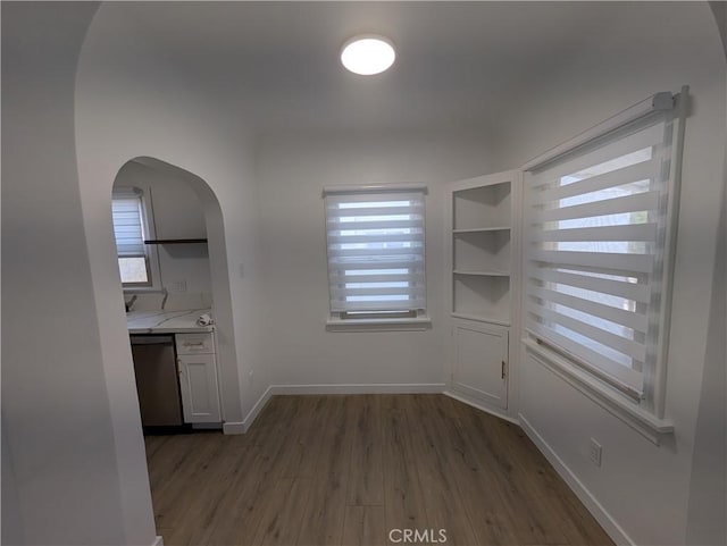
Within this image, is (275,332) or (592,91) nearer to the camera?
(592,91)

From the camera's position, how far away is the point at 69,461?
3.56 ft

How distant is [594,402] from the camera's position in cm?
155

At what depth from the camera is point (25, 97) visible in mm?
948

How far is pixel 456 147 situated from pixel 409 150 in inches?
16.5

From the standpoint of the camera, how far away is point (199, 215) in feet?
9.04

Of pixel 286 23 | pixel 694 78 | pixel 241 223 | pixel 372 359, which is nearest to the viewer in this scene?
pixel 694 78

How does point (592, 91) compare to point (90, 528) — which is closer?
point (90, 528)

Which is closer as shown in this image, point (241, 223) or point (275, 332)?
point (241, 223)

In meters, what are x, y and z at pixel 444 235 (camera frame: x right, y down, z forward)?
(0.74, -0.34, 2.70)

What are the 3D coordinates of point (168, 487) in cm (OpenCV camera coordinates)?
(-121, 134, 184)

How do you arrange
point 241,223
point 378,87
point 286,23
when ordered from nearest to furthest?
point 286,23 < point 378,87 < point 241,223

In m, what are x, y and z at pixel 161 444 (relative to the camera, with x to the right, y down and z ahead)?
(-1.53, 1.30, 2.24)

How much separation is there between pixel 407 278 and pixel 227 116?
1964 millimetres

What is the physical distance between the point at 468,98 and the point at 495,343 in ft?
6.26

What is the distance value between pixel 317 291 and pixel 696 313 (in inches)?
95.9

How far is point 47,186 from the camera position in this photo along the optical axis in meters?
1.01

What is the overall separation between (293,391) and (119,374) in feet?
6.20

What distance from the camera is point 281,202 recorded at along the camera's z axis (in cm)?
277

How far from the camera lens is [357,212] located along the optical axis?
2727 mm

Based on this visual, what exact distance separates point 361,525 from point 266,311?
187 centimetres

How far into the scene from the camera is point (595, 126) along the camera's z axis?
1449mm

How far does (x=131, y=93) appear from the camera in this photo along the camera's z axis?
1.35m
